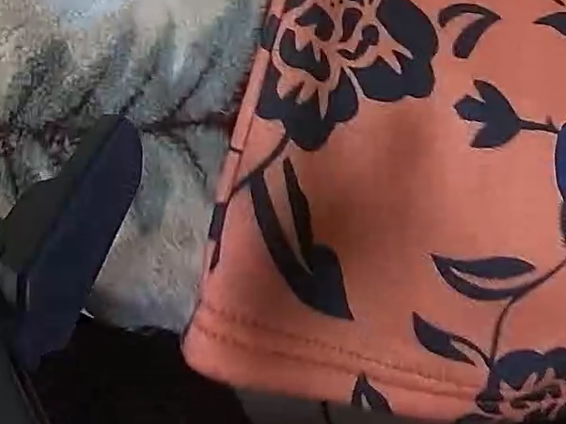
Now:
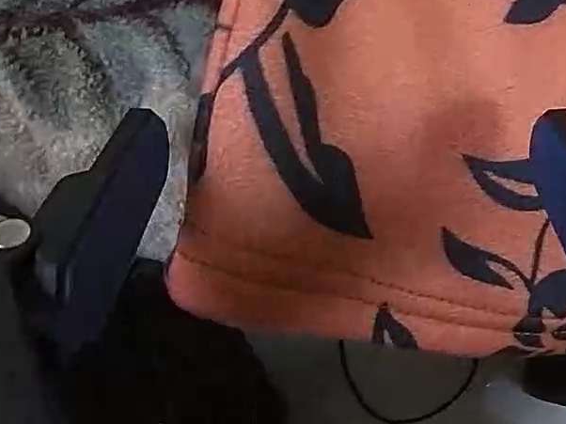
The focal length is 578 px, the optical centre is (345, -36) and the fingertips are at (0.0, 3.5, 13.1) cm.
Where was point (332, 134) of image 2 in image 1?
[322, 237]
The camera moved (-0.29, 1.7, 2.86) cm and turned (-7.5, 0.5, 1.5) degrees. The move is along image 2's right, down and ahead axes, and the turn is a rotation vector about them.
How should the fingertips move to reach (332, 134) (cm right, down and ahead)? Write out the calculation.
Same point in image 1: (322, 237)
Lens distortion: too large to triangulate
Depth by eye ≈ 12.6 cm
Right of the camera = (x - centre x) × depth / focal length = (332 - 345) × 12.6 / 578 = -0.3 cm
Down from the camera = (y - centre y) × depth / focal length = (134 - (-36)) × 12.6 / 578 = 3.7 cm
From the fingertips = (right, down, depth) - fingertips = (-0.3, 3.7, 12.6) - (0.0, 3.5, 13.1) = (-0.3, 0.2, -0.5) cm
Between the fingers? yes
